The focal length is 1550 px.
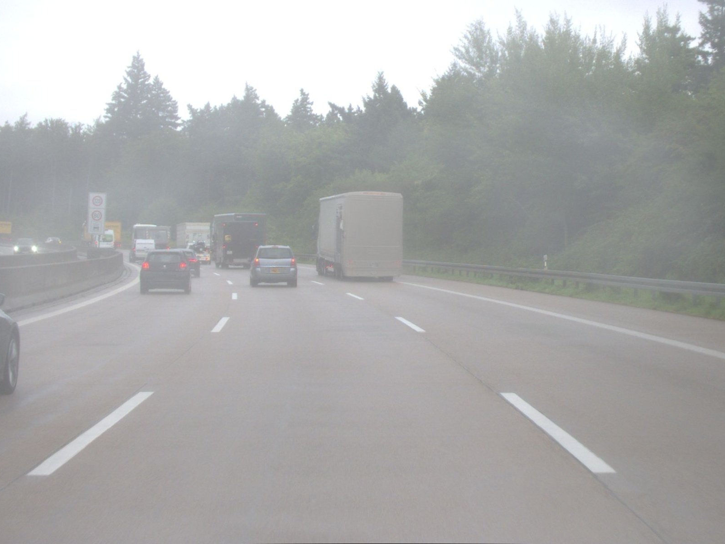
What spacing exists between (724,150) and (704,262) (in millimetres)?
5383

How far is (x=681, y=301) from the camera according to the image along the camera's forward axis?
1539 inches

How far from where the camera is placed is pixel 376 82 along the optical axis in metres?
67.3

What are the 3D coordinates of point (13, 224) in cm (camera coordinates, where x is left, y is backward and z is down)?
(238, -1064, -32)

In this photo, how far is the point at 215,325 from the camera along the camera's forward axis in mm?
28953

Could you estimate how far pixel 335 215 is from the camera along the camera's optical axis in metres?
67.7

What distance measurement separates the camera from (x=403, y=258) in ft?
223

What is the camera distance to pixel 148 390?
16.3 m

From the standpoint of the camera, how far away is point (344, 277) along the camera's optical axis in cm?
6768

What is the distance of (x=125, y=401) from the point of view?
15240mm

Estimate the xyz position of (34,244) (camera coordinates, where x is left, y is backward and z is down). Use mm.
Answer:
(2310, -10951, -191)

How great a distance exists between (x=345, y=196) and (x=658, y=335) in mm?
41692

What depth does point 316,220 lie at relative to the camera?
222 ft

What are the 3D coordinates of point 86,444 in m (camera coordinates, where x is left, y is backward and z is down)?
(2.11, -11.94, 1.31)
